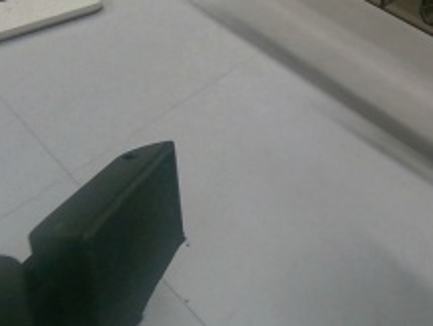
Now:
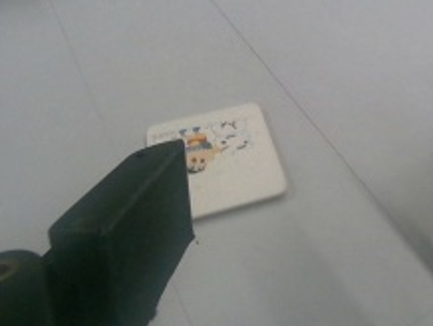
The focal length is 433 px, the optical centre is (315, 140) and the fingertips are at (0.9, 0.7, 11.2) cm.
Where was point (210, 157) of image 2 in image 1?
out of view
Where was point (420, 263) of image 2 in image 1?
[233, 35]
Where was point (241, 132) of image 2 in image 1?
out of view
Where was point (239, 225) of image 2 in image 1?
[57, 35]
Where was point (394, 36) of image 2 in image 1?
out of view
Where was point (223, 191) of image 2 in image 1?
[36, 9]
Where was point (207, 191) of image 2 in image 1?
[18, 11]
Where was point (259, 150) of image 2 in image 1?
out of view
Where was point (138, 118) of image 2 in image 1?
out of view
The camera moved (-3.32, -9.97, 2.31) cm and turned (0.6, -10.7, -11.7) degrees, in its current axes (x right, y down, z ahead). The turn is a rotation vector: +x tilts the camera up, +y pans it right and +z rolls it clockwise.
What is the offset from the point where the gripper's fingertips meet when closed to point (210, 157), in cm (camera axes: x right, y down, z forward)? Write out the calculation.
Match in image 1: out of view, so can't triangulate
Depth by eye ≈ 19.8 cm
Right of the camera = (x - centre x) * depth / focal length = (210 - 315) * 19.8 / 433 = -4.8 cm
Down from the camera = (y - centre y) * depth / focal length = (157 - 140) * 19.8 / 433 = 0.8 cm
From the fingertips = (right, down, depth) - fingertips = (-4.8, 0.8, 19.8) - (0.9, 0.7, 11.2) = (-5.7, 0.1, 8.6) cm
Between the fingers? no
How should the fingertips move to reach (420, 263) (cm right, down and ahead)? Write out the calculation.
Match in image 1: (233, 35)
Lens distortion: small
With the camera's turn undone = (233, 35) rotated by (-0.6, 10.7, 11.7) degrees = (336, 35)
Disparity in y = 35 - 263 = -228 px
Pixels from centre = 35 - 140 = -105 px
Depth = (focal length * move down - pixels from centre * move ahead) / disparity = (433 * (-9.97) - (-105) * 2.31) / (-228) = (-4317.01 - (-242.55)) / (-228) = -4074.46 / (-228) = 17.9 cm
Right of the camera = (x - centre x) * depth / focal length = (420 - 315) * 17.9 / 433 = 4.3 cm
Down from the camera = (y - centre y) * depth / focal length = (263 - 140) * 17.9 / 433 = 5.1 cm
From the fingertips = (right, down, depth) - fingertips = (4.3, 5.1, 17.9) - (0.9, 0.7, 11.2) = (3.4, 4.4, 6.7) cm
Between the fingers? no
